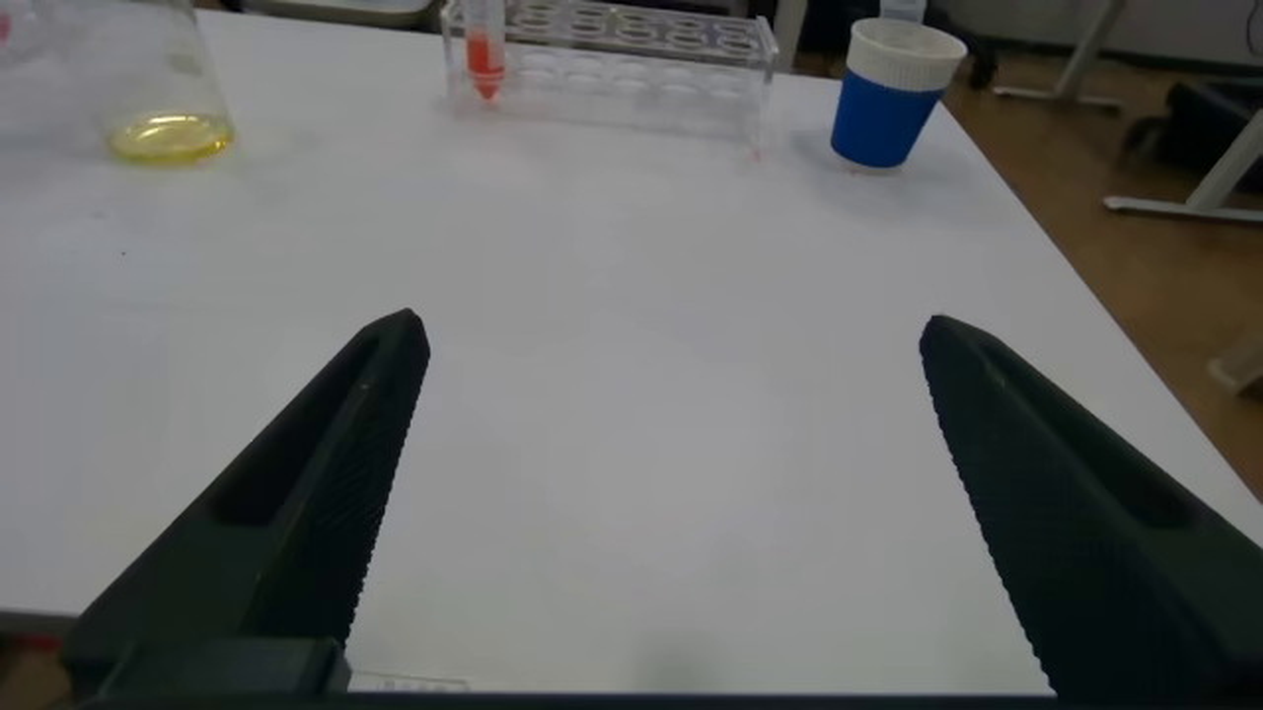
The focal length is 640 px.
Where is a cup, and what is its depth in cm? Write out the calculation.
Position in the image: (904, 56)
Endpoints: (842, 88), (934, 104)
Apparent size = sqrt((934 - 842)**2 + (104 - 88)**2) = 93 px
Real size ~ 6.4 cm
Distance = focal length * real size / apparent size = 640 * 6.4 / 93 = 44.0 cm
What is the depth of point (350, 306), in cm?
33.0
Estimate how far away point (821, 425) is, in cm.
30.1
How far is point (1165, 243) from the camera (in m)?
1.939
